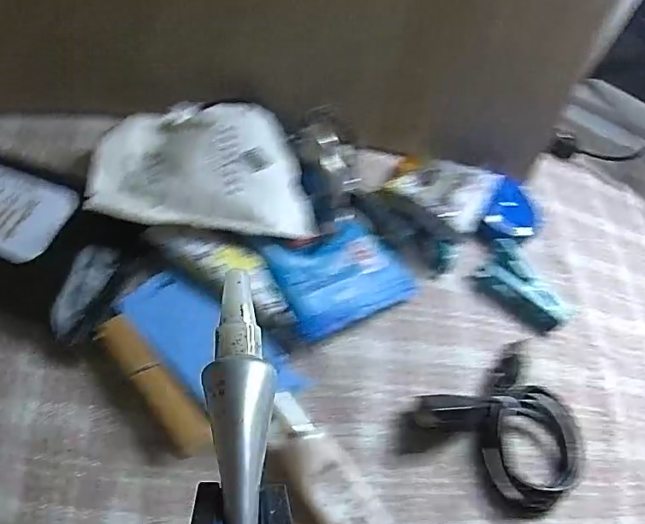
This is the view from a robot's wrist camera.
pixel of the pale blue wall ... no pale blue wall in this image
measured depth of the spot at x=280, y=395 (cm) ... 20
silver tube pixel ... x=240, y=432
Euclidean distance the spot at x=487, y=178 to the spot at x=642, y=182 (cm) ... 23
